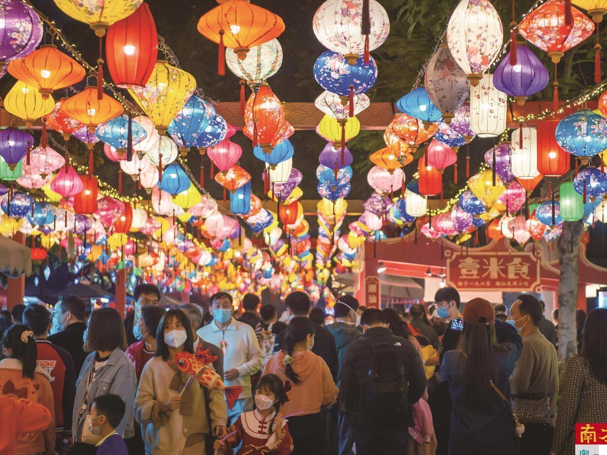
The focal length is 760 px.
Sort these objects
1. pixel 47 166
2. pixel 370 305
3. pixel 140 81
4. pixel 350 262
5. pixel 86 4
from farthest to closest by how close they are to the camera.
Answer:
1. pixel 350 262
2. pixel 370 305
3. pixel 47 166
4. pixel 140 81
5. pixel 86 4

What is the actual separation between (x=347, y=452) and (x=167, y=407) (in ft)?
6.89

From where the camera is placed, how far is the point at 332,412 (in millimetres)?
6877

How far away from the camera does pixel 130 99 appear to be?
42.2 feet

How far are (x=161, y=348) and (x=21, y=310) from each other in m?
3.55

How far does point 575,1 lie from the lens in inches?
186

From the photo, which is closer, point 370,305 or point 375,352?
point 375,352

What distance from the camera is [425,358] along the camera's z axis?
6.76 meters

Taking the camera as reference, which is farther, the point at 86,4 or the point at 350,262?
the point at 350,262

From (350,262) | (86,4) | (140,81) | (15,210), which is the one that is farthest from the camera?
(350,262)

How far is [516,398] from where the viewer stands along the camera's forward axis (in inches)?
211

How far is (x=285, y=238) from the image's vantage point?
83.6 feet

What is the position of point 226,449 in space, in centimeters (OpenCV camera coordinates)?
(-45, 130, 444)

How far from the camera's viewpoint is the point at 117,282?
25480mm

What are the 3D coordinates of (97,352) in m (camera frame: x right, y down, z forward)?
(-1.26, 0.76, 4.65)

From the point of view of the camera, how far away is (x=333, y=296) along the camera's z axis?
37.9 meters

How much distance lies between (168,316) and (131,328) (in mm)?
2402

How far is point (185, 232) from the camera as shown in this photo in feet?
42.7

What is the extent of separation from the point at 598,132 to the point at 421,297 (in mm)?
21792

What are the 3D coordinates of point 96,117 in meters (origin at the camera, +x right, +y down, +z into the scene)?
(-1.64, -0.87, 6.06)

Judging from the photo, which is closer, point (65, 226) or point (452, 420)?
point (452, 420)

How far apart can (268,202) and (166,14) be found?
16.2 feet

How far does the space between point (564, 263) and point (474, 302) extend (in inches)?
260
